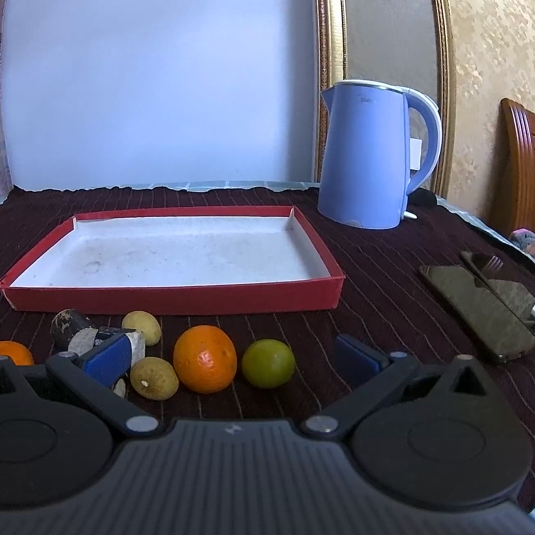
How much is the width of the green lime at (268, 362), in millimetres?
35 millimetres

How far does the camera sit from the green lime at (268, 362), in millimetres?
180 millimetres

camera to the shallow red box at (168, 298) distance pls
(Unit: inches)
9.6 inches

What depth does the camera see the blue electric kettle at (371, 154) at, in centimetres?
41.4 centimetres

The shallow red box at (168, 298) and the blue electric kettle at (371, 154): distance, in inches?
14.5 inches

